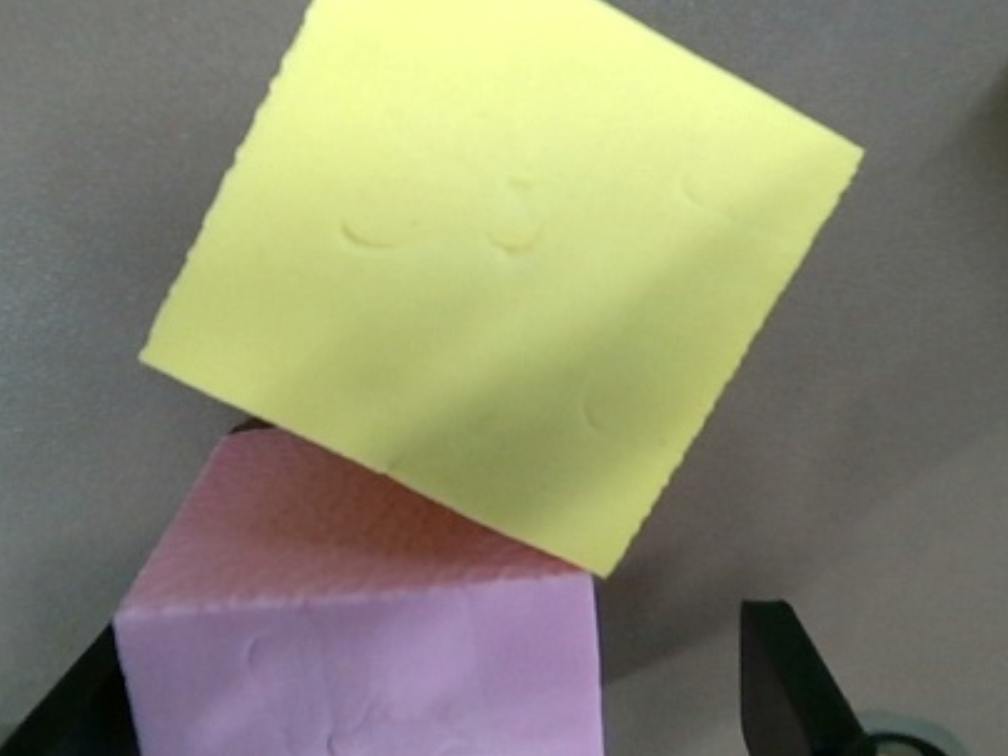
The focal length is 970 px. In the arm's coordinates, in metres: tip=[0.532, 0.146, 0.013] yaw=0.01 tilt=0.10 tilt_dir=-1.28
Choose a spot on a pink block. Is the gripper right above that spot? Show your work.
Pink block: pixel (373, 727)
Where the gripper would land: (456, 622)
Gap right in the picture ≈ -0.009 m
Gap up in the picture ≈ 0.014 m (as if seen from straight overhead; perspective puts the point's pixel below the landing spot)
Picture right, in the arm's axes = (cos(yaw), sin(yaw)) = (cos(0.01), sin(0.01)) = (1.000, 0.010)
Picture up, in the arm's axes = (-sin(yaw), cos(yaw)) = (-0.010, 1.000)
Move = gap right * picture right + gap up * picture up = -0.009 * (1.000, 0.010) + 0.014 * (-0.010, 1.000) = (-0.009, 0.014) m
Target = tip + move = (0.532, 0.146) + (-0.009, 0.014) = (0.523, 0.160) m
Length of the move = sqrt((-0.009)^2 + 0.014^2) = 0.017 m
Lined up (within 0.02 m)? 0.017 < 0.02, so yes
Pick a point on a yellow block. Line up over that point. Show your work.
Yellow block: pixel (502, 320)
Where the gripper would land: (456, 622)
Gap right in the picture ≈ 0.008 m
Gap up in the picture ≈ 0.065 m
Picture right, in the arm's axes = (cos(yaw), sin(yaw)) = (cos(0.01), sin(0.01)) = (1.000, 0.010)
Picture up, in the arm's axes = (-sin(yaw), cos(yaw)) = (-0.010, 1.000)
Move = gap right * picture right + gap up * picture up = 0.008 * (1.000, 0.010) + 0.065 * (-0.010, 1.000) = (0.007, 0.065) m
Target = tip + move = (0.532, 0.146) + (0.007, 0.065) = (0.539, 0.211) m
Length of the move = sqrt(0.007^2 + 0.065^2) = 0.065 m
Already lined up (within 0.02 m)? 0.065 >= 0.02, so no
